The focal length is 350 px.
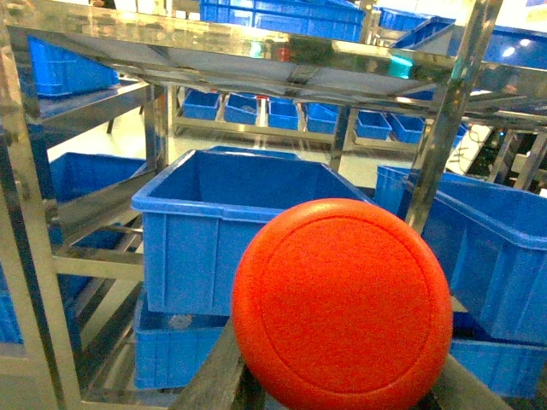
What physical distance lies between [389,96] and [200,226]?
1.700ft

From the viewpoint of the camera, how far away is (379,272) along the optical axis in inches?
2.47

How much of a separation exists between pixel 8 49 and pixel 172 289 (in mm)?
410

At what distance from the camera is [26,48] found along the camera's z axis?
0.494m

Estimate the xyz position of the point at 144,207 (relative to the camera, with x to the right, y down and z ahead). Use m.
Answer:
(-0.173, -0.008, 0.434)

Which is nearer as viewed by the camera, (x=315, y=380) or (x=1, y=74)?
(x=315, y=380)

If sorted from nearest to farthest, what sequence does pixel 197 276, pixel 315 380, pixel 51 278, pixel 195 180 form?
pixel 315 380 → pixel 197 276 → pixel 51 278 → pixel 195 180

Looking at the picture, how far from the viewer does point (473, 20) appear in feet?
1.521

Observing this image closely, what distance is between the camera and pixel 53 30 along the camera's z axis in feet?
1.465

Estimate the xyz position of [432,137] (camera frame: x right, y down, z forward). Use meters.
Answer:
(0.233, -0.119, 0.529)

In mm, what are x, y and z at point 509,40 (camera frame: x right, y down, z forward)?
(577, -441, 865)

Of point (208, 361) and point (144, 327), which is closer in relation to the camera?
point (208, 361)

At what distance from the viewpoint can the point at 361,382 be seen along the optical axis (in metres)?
0.062

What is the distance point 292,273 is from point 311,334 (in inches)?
0.45

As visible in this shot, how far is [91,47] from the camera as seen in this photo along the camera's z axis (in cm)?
54.5

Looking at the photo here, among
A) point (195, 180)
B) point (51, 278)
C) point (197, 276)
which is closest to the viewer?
point (197, 276)

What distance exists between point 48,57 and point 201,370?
1.023 metres

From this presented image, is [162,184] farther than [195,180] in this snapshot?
No

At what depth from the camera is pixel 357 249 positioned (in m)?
0.063

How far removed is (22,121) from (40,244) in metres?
0.223

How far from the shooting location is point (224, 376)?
0.207 feet

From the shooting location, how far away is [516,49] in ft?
2.874
